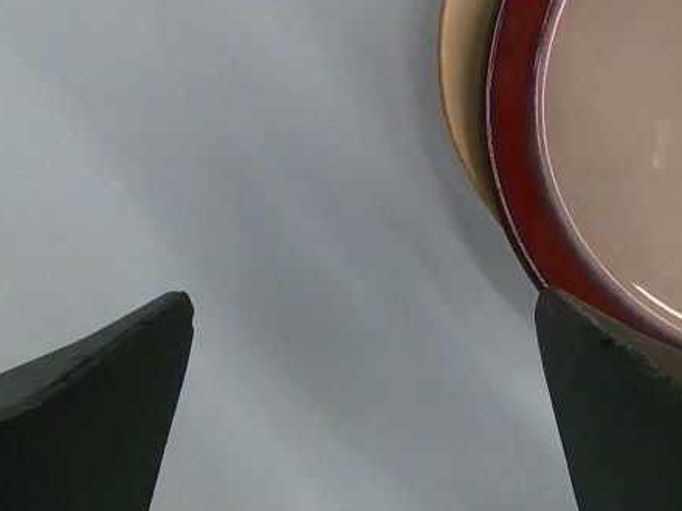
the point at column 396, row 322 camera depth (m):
0.25
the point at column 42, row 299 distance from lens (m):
0.30
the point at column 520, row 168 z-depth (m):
0.19
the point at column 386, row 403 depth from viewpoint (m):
0.26
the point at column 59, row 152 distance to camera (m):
0.28
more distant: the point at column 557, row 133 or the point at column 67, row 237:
point at column 67, row 237
